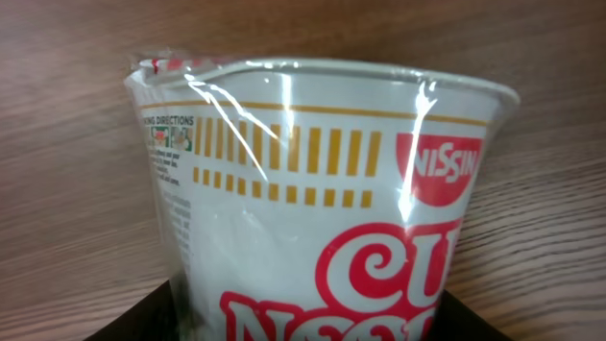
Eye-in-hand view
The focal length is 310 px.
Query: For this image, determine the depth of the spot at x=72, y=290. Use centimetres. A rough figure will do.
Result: 23
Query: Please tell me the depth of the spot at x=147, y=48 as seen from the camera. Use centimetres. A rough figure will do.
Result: 19
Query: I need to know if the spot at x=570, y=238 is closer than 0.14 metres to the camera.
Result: No.
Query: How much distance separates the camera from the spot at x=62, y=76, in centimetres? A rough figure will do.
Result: 19
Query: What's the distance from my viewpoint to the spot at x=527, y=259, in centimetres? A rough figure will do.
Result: 25
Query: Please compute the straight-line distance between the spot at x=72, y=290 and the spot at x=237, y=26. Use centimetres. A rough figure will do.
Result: 22
